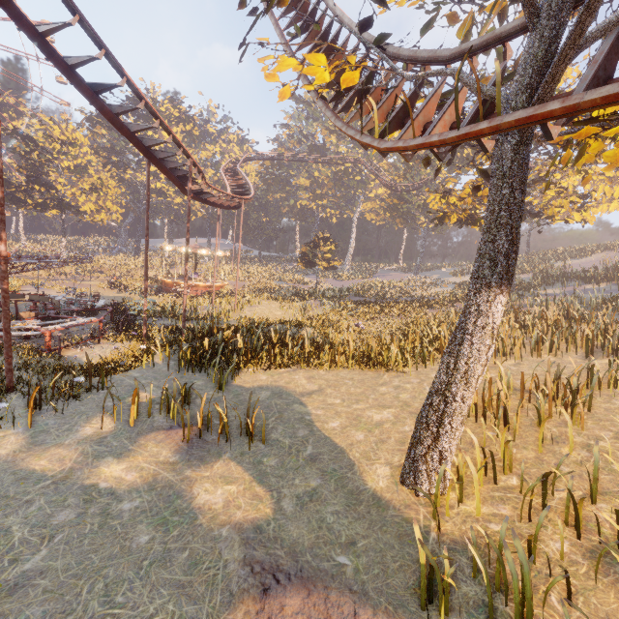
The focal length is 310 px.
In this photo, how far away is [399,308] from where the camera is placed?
25641 millimetres

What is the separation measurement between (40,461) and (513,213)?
396 inches

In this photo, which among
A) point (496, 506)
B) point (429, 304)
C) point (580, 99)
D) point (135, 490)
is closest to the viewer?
point (580, 99)

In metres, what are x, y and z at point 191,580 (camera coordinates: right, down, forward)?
(-1.66, 3.84, 4.38)

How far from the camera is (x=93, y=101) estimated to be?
34.8 ft

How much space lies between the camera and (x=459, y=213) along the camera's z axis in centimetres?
2364

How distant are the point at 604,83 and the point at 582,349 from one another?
40.2 ft

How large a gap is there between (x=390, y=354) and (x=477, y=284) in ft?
30.8

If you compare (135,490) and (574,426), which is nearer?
(135,490)

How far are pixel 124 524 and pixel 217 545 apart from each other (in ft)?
5.48

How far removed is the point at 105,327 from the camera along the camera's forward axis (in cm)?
1747

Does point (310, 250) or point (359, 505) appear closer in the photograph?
point (359, 505)

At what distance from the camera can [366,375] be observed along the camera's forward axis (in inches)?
478

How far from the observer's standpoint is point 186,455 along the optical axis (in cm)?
717

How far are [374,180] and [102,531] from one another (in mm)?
59627

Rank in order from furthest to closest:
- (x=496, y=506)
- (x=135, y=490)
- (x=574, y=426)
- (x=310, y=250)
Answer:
1. (x=310, y=250)
2. (x=574, y=426)
3. (x=135, y=490)
4. (x=496, y=506)

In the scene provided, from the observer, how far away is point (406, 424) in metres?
8.41

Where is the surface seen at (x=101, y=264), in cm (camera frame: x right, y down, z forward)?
(-3193, -689, 4741)

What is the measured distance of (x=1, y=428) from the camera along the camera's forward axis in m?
7.19

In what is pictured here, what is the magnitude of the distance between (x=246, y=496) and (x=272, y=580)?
176 centimetres

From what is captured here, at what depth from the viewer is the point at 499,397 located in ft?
27.8

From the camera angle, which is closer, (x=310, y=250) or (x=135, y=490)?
(x=135, y=490)

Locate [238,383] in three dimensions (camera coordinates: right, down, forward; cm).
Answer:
(-258, 268, 1123)
